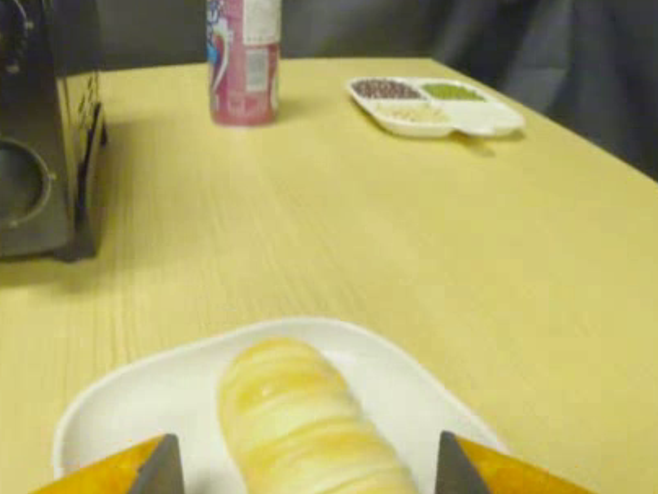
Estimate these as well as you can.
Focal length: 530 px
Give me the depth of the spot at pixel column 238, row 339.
21.1 centimetres
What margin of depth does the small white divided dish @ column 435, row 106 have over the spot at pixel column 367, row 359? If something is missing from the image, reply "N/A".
29.7 centimetres
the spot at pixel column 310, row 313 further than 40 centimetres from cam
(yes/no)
no
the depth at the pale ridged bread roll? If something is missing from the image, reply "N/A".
14.3 centimetres
